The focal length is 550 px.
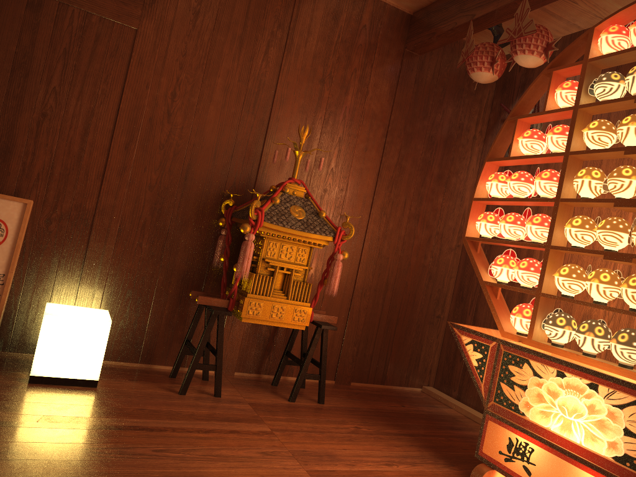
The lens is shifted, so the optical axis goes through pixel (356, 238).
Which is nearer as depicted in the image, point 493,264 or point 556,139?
point 556,139

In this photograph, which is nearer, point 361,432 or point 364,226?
point 361,432

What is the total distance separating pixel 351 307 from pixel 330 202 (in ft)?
2.33

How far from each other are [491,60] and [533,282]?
1.14 meters

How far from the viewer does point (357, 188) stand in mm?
3606

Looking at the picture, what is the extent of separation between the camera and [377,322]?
3750 millimetres

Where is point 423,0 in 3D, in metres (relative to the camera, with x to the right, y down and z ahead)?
(0.43, -1.52, 3.50)

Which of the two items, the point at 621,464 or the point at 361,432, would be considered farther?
the point at 361,432

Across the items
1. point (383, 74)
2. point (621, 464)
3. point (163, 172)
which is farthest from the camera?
point (383, 74)

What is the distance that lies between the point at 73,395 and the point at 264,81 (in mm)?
1966

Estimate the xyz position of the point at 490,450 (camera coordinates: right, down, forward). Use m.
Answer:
(0.59, 0.93, 2.41)

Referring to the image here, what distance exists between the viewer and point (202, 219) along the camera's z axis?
10.4 feet

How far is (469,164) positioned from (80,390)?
286cm

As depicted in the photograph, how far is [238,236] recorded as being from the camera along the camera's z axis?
10.7ft

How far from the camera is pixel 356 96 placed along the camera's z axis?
3.56m

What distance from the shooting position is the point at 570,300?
2354 millimetres

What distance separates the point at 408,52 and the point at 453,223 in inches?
48.4

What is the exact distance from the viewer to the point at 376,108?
3631mm

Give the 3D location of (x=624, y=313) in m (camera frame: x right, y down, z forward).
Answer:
(1.04, 0.29, 2.12)

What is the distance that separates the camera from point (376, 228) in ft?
12.1

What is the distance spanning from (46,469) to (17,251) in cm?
132

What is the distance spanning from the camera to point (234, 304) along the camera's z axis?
2845mm

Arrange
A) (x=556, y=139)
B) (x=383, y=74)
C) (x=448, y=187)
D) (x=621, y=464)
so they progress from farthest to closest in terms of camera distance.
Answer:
(x=448, y=187) > (x=383, y=74) > (x=556, y=139) > (x=621, y=464)
